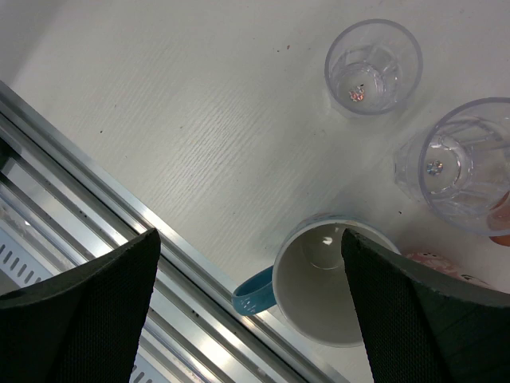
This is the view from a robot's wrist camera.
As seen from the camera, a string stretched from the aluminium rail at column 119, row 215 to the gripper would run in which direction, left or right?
right
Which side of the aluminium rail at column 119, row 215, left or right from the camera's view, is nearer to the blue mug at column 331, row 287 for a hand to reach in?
right
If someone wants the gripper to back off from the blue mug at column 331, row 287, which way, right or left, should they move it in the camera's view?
left
